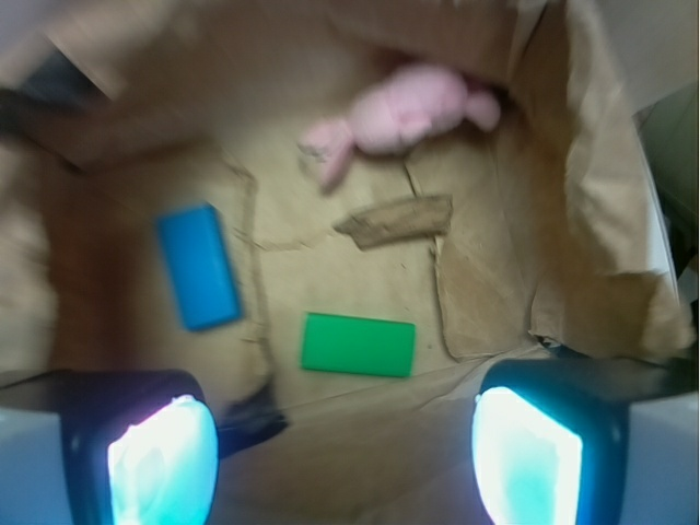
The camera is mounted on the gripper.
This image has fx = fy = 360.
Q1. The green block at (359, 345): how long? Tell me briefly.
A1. around 62 mm

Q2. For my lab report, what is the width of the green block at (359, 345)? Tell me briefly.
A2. About 31 mm across.

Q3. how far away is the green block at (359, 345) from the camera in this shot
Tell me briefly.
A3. Somewhere near 195 mm.

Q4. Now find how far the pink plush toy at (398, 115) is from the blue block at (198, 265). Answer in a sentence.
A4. It comes to 127 mm.

